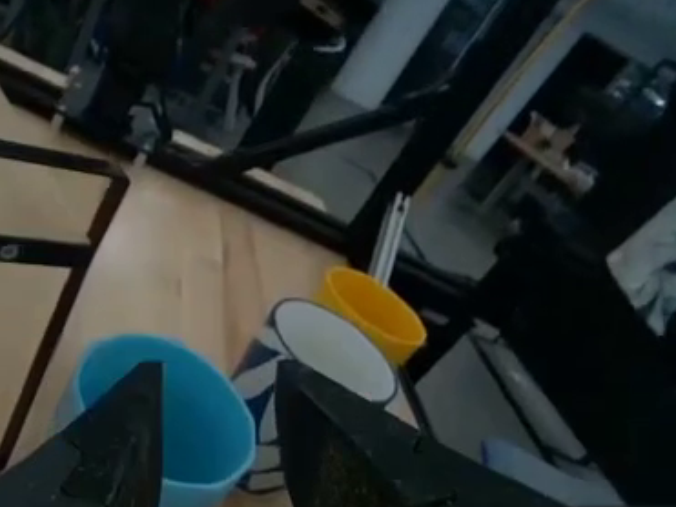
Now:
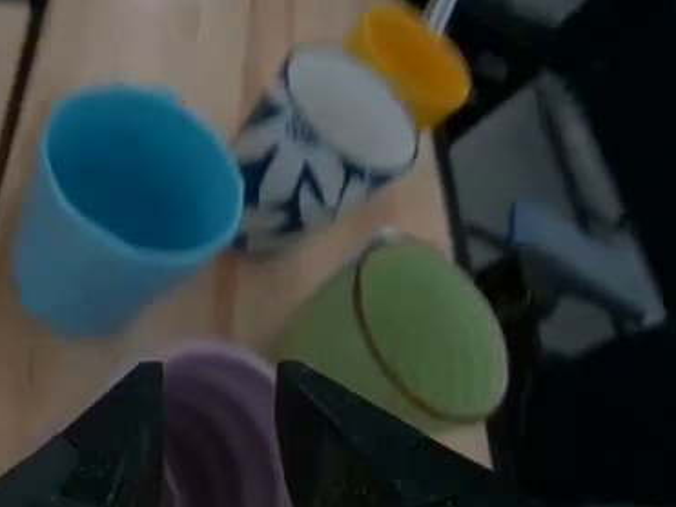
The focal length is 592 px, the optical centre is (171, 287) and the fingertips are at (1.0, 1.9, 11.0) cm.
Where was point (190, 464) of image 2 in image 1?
out of view
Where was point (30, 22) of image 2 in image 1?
[67, 284]
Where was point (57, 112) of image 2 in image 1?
[87, 354]
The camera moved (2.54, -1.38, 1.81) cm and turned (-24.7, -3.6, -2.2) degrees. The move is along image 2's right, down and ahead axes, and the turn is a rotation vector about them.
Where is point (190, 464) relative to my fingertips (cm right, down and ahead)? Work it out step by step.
In image 1: out of view, so can't triangulate
Depth ≈ 25.6 cm
Right of the camera = (x - centre x) × depth / focal length = (190 - 171) × 25.6 / 592 = 0.8 cm
Down from the camera = (y - centre y) × depth / focal length = (464 - 287) × 25.6 / 592 = 7.7 cm
Offset = (right, down, depth) - fingertips = (0.8, 7.7, 25.6) - (1.0, 1.9, 11.0) = (-0.2, 5.8, 14.6) cm
Would the fingertips close on that exact spot? no
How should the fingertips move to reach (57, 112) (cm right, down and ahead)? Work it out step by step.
In image 1: (87, 354)
Lens distortion: small
With the camera's turn undone = (87, 354) rotated by (24.7, 3.6, 2.2) degrees = (125, 90)
Parallax in x = 125 - 57 = 68 px
Pixels from centre = 125 - 171 = -46 px
Depth = (focal length × move right - pixels from centre × move ahead) / parallax = (592 × 2.54 - (-46) × 1.81) / 68 = (1503.68 - (-83.26)) / 68 = 1586.94 / 68 = 23.3 cm
Right of the camera = (x - centre x) × depth / focal length = (57 - 171) × 23.3 / 592 = -4.5 cm
Down from the camera = (y - centre y) × depth / focal length = (112 - 287) × 23.3 / 592 = -6.9 cm
Offset = (right, down, depth) - fingertips = (-4.5, -6.9, 23.3) - (1.0, 1.9, 11.0) = (-5.5, -8.8, 12.3) cm
Would the fingertips close on that exact spot? no
